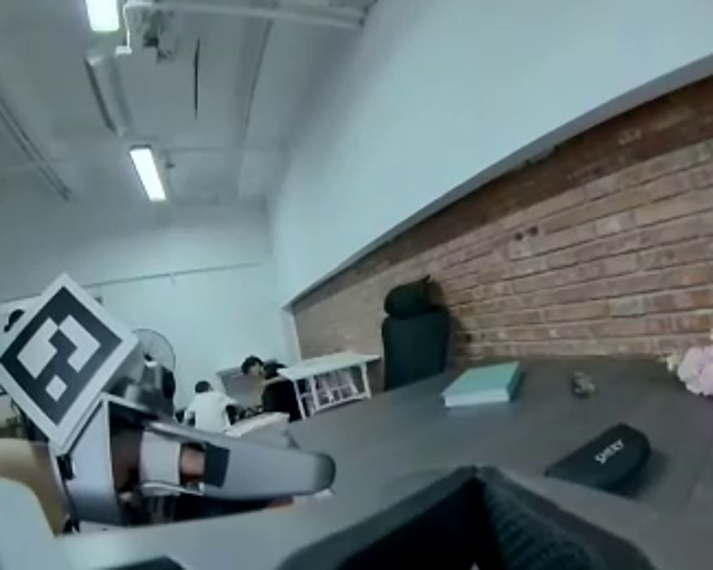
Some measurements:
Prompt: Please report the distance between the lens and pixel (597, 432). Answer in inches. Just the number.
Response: 15.2

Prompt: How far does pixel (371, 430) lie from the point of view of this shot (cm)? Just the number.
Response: 73.6

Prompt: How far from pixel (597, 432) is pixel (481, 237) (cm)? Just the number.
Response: 94.0

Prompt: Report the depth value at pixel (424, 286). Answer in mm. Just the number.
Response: 1474

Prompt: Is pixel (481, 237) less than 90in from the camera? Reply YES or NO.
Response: YES.

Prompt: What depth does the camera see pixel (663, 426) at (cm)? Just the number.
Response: 31.6

